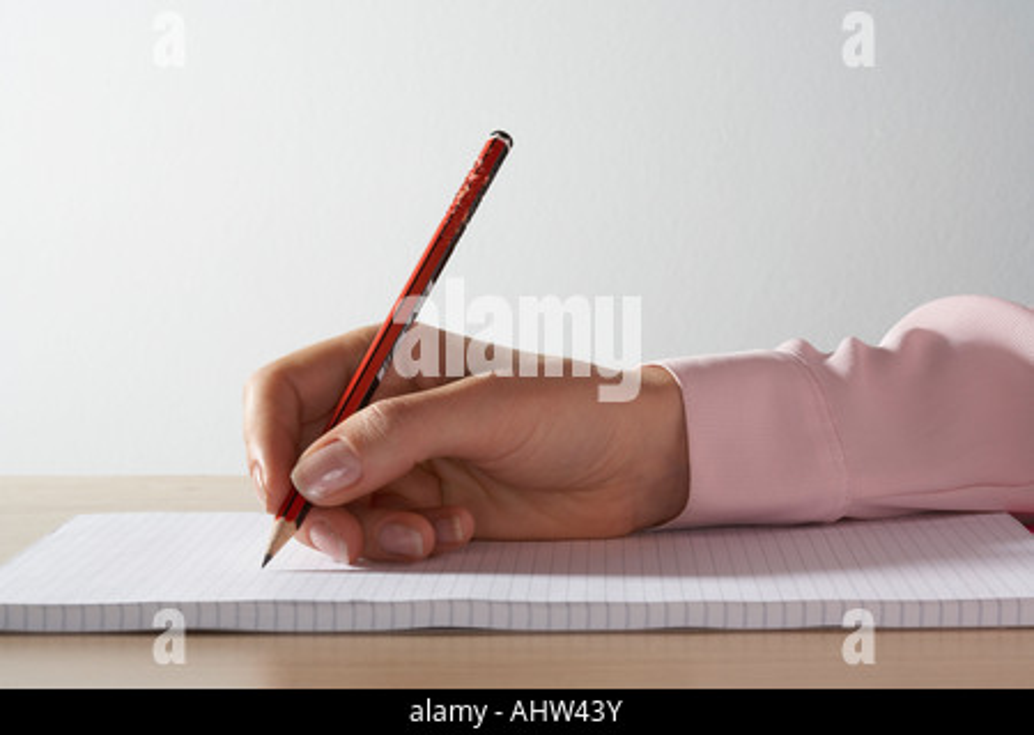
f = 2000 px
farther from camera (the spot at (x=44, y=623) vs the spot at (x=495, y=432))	spot at (x=495, y=432)
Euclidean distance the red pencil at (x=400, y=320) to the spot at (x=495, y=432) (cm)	5
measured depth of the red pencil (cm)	67
